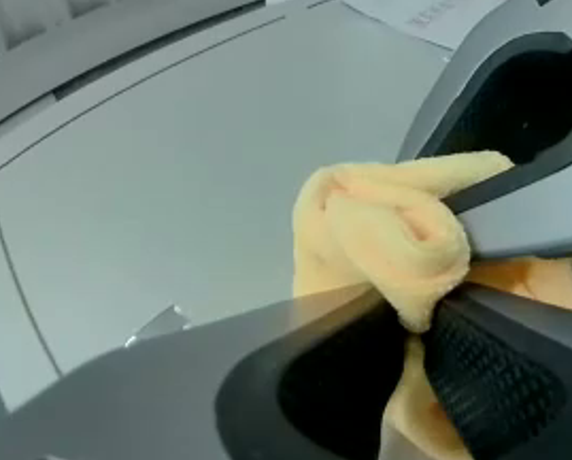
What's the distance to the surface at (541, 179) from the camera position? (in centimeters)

I'd say 6.7 cm.

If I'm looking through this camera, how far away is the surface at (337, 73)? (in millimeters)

Estimated at 220 mm.

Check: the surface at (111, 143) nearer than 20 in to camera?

yep

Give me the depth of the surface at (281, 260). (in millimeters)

That's 155 mm.

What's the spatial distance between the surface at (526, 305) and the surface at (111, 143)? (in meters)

About 0.224 m, straight-line.

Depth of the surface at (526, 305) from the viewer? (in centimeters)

7.2 cm, roughly.

